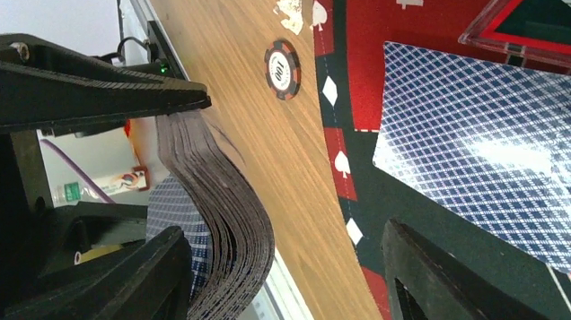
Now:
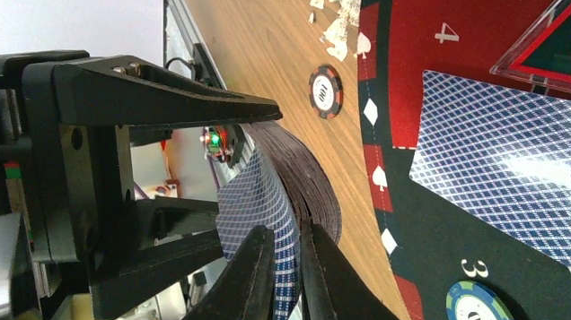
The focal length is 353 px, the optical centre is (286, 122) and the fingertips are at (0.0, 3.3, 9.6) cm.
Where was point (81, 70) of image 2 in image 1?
out of view
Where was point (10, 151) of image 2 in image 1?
out of view
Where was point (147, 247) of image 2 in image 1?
[56, 270]
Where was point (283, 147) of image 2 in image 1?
[189, 149]
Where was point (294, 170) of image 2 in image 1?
[204, 180]
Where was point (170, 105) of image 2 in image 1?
[52, 97]
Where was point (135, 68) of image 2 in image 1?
[17, 49]
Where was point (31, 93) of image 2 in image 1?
out of view
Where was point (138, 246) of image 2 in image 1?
[40, 271]
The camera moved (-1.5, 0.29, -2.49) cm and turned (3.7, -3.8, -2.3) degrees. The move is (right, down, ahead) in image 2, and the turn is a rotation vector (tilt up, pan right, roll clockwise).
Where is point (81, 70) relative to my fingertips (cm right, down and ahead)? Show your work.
Same point in image 1: out of view, so can't triangulate
Estimated depth ≈ 11.1 cm
Right of the camera = (x − centre x) × depth ÷ focal length = (81 − 286) × 11.1 ÷ 353 = -6.4 cm
Down from the camera = (y − centre y) × depth ÷ focal length = (70 − 122) × 11.1 ÷ 353 = -1.6 cm
From the fingertips = (right, down, depth) − fingertips = (-6.4, -1.6, 11.1) − (0.0, 3.3, 9.6) = (-6.4, -4.9, 1.5) cm
If I closed now, would that point be between the fingertips? no
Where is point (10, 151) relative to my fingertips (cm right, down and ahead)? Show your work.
Same point in image 1: out of view, so can't triangulate
Estimated depth ≈ 11.2 cm
Right of the camera = (x − centre x) × depth ÷ focal length = (10 − 286) × 11.2 ÷ 353 = -8.8 cm
Down from the camera = (y − centre y) × depth ÷ focal length = (151 − 122) × 11.2 ÷ 353 = 0.9 cm
From the fingertips = (right, down, depth) − fingertips = (-8.8, 0.9, 11.2) − (0.0, 3.3, 9.6) = (-8.8, -2.4, 1.6) cm
If I closed now, would that point be between the fingertips? no
